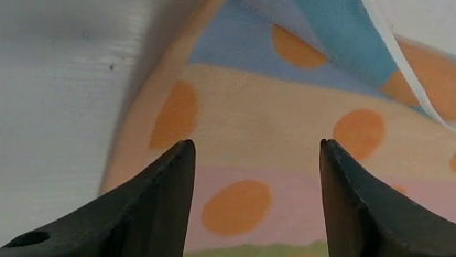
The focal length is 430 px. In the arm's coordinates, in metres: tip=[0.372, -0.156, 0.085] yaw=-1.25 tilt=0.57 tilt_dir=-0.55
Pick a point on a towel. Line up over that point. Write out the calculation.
Towel: at (286, 61)
Spot straight below the gripper: (197, 62)
Gap right in the image ≈ 0.048 m
Gap up in the image ≈ -0.010 m
Image right, in the arm's axes = (cos(yaw), sin(yaw)) = (cos(-1.25), sin(-1.25)) = (0.315, -0.949)
Image up, in the arm's axes = (-sin(yaw), cos(yaw)) = (0.949, 0.315)
Move = gap right · image right + gap up · image up = 0.048 · (0.315, -0.949) + (-0.010) · (0.949, 0.315) = (0.006, -0.049) m
New position = tip + move = (0.372, -0.156) + (0.006, -0.049) = (0.378, -0.205) m
Length of the move = √(0.006² + (-0.049)²) = 0.049 m
Lined up to begin with (within 0.02 m)? 0.049 ≥ 0.02, so no
